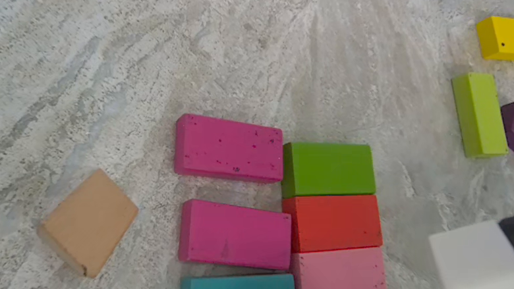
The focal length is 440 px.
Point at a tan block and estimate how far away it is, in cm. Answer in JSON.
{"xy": [87, 224], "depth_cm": 18.8}
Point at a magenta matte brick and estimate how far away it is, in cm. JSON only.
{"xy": [232, 150], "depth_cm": 24.0}
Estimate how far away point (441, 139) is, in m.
0.330
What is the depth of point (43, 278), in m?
0.203
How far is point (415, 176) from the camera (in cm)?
31.2
